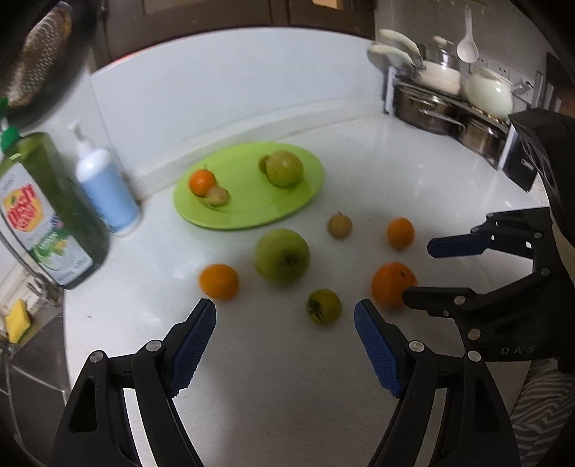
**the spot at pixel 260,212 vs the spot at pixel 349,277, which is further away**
The spot at pixel 260,212.

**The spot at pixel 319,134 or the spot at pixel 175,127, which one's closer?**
The spot at pixel 175,127.

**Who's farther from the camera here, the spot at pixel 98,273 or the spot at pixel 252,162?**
The spot at pixel 252,162.

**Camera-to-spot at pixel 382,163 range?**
34.9 cm.

